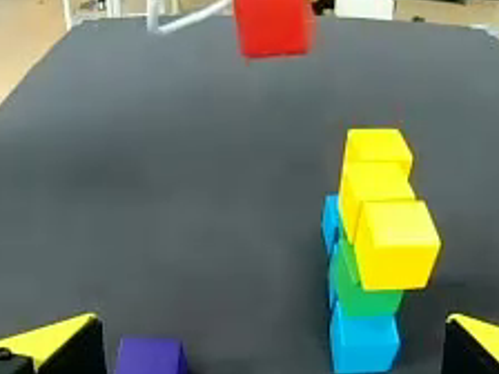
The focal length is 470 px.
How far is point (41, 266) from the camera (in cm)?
27.7
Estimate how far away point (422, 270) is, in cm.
19.8
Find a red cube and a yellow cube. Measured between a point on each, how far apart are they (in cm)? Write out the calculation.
Red cube: at (272, 12), depth ~ 19.9 cm
Yellow cube: at (397, 241), depth ~ 19.3 cm
Offset across the image ~ 11.2 cm
Depth offset = 19.9 - 19.3 = 0.6 cm
Straight-line distance = sqrt(offset across the image**2 + depth offset**2) = sqrt(11.2**2 + 0.6**2) = 11.2 cm
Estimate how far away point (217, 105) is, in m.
0.466
